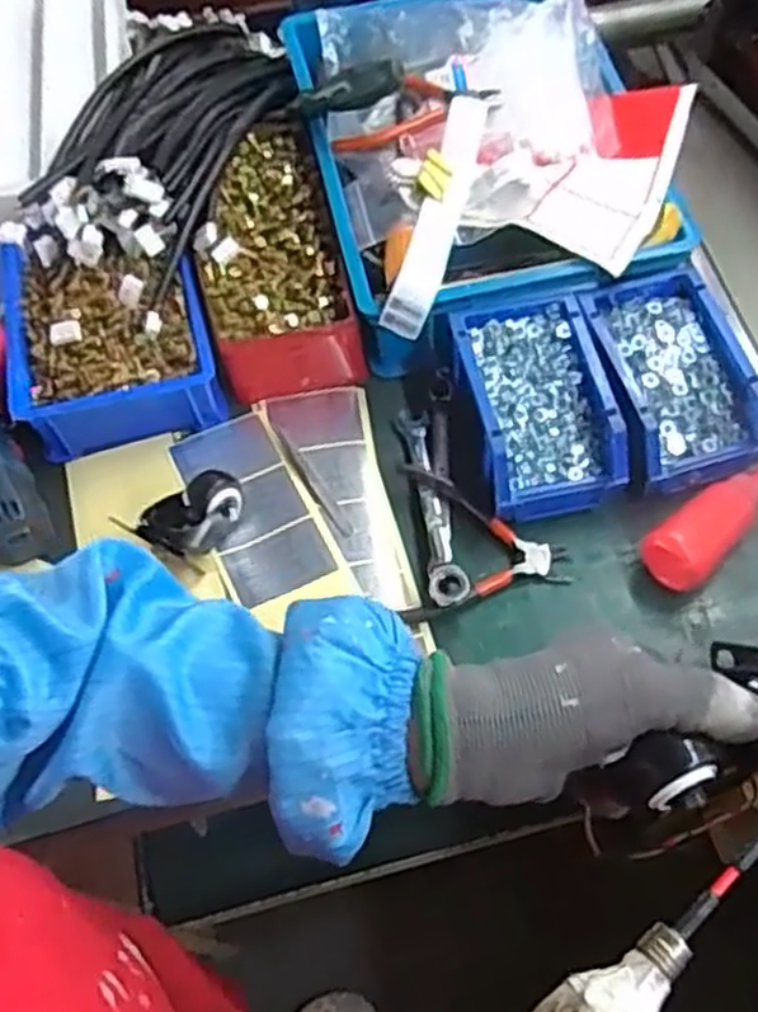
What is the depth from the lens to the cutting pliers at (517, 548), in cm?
67.3
